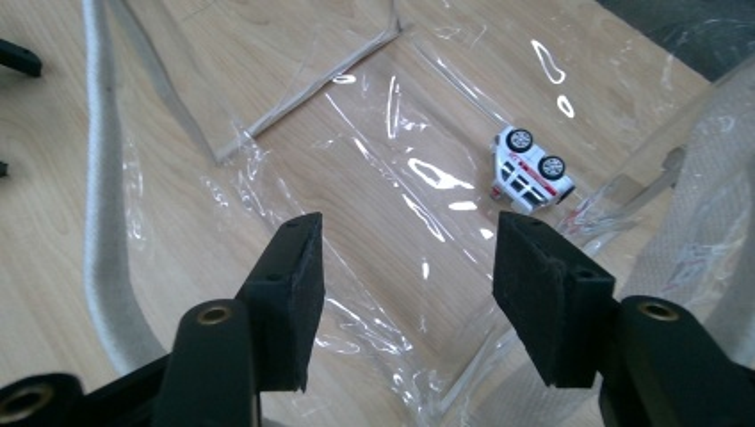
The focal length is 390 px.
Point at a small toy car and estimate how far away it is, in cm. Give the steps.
Position in the image: (531, 178)
Edge pixels: (492, 148), (556, 202)
Size in pixels = sqrt((556 - 492)^2 + (202 - 148)^2) = 84 px
Real size ≈ 5.7 cm
Depth = focal length * real size / size in pixels = 390 * 5.7 / 84 = 26.5 cm
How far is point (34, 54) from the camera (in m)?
0.329
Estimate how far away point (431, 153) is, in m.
0.300
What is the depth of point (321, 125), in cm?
30.7
